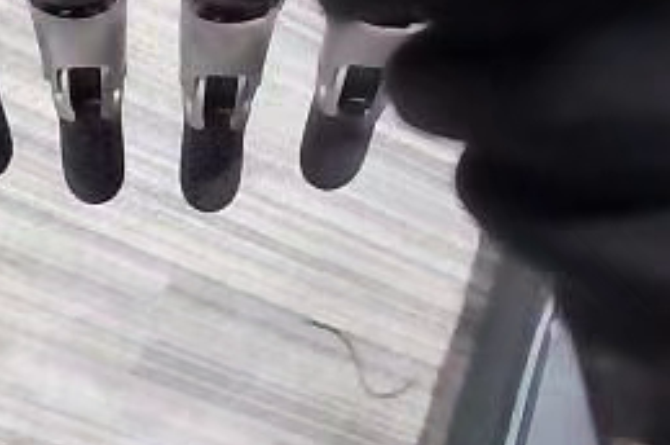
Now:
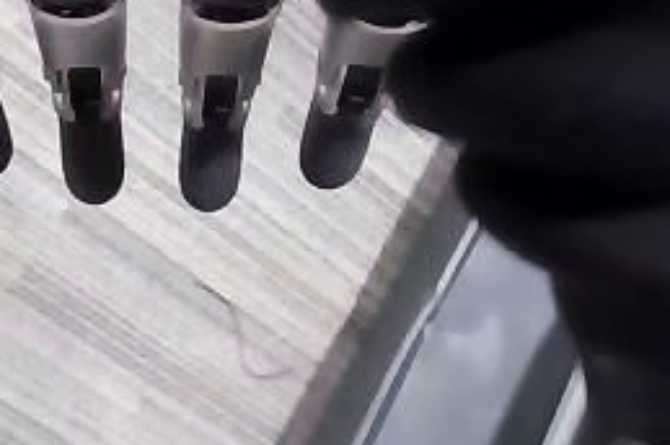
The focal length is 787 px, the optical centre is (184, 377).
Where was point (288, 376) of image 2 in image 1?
[412, 388]
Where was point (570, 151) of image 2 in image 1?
on the gripper
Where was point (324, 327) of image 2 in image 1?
[438, 332]
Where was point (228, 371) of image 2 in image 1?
[354, 397]
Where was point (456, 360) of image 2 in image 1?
hidden
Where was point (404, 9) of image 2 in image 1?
on the gripper
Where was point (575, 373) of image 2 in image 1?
out of view
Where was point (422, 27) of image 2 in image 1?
on the gripper
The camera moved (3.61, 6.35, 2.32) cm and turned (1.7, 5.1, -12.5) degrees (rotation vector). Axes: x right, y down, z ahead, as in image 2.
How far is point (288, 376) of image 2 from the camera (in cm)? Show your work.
In image 1: (412, 388)
Lens distortion: small
With the camera's turn undone = (412, 388) rotated by (-1.7, -5.1, 12.5) degrees = (329, 451)
Parallax in y = 451 − 376 = 75 px
Pixels from centre = 451 − 377 = 74 px
Depth = (focal length × move down − pixels from centre × move ahead) ÷ parallax = (787 × 6.35 − 74 × 2.32) ÷ 75 = (4997.45 − 171.68) ÷ 75 = 4825.77 ÷ 75 = 64.3 cm
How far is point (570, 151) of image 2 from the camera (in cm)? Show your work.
In image 1: it moves with the camera, so can't triangulate
Estimated depth ≈ 6.1 cm
